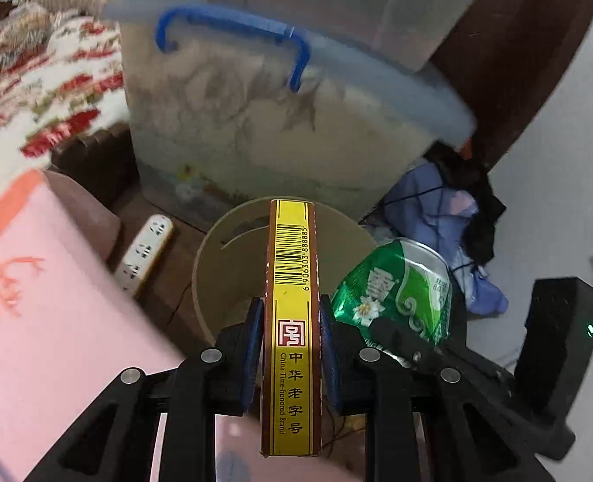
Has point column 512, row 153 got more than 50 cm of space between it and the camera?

yep

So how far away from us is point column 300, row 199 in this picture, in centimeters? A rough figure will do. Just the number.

33

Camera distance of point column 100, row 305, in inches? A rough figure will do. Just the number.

6

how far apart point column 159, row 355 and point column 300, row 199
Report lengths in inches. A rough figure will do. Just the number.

9

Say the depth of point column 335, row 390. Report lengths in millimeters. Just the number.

70

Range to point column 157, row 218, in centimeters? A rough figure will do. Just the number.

44

